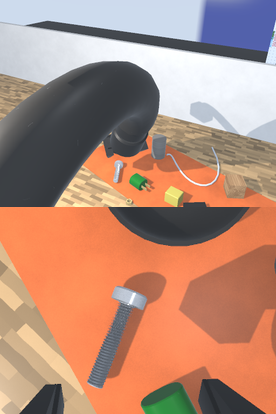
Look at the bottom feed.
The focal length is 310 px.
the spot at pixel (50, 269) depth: 21.1 centimeters
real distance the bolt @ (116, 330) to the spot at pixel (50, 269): 6.4 centimeters
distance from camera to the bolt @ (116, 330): 20.0 centimeters
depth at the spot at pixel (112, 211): 19.1 centimeters
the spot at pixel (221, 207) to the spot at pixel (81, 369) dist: 14.4 centimeters
